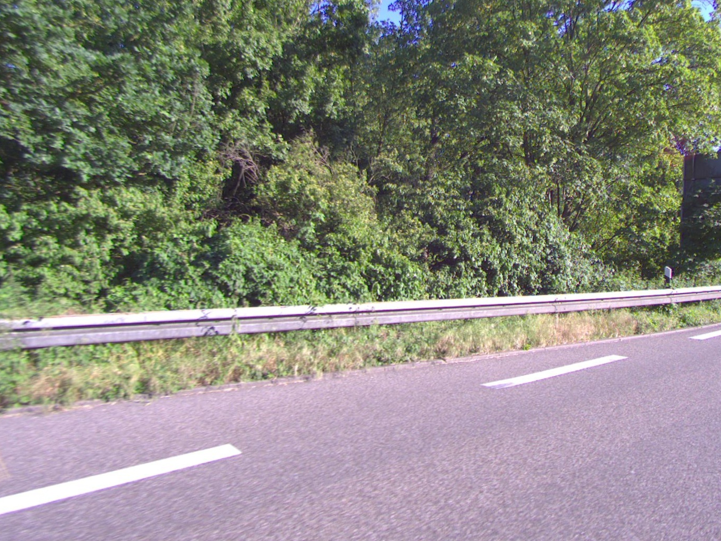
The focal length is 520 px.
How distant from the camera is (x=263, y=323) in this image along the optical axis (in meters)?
6.57

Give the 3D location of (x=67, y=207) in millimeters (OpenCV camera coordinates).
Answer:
(-4614, -970, 8579)

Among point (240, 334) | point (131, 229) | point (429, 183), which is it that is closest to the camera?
point (240, 334)

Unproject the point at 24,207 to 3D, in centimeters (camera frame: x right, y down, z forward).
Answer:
(-542, -98, 884)

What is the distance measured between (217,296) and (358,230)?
3291 millimetres

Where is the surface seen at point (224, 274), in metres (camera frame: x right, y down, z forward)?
(-2.04, 0.05, 8.03)

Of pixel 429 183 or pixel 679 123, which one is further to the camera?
pixel 679 123

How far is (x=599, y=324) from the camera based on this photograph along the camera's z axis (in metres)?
9.48

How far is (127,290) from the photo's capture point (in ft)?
26.6

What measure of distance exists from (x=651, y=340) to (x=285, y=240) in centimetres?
672

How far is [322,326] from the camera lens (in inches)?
273

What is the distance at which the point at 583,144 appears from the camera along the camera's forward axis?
15187 millimetres

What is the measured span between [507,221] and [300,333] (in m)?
6.32

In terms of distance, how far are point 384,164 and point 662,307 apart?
751cm

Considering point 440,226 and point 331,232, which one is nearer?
point 331,232

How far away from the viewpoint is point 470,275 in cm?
1090

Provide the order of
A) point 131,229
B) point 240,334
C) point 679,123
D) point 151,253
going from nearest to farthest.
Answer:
point 240,334
point 151,253
point 131,229
point 679,123

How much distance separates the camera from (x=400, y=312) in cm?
759

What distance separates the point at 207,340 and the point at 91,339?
6.37 feet

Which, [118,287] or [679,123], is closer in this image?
[118,287]

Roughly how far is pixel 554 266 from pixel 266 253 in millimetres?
7441

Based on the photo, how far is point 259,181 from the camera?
10431mm

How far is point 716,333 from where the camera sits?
9.75 metres
